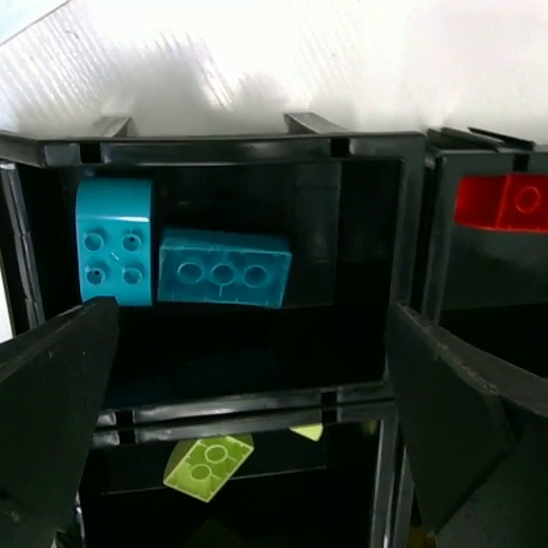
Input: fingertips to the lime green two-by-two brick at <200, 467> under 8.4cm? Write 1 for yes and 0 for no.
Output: 0
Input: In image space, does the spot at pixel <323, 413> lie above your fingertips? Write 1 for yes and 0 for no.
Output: 0.
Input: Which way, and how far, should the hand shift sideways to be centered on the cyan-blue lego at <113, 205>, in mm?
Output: Roughly 63mm left.
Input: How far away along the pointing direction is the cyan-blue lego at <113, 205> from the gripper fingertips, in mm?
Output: Approx. 78mm.
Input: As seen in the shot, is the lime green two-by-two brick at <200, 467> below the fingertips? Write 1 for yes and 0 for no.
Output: 1.
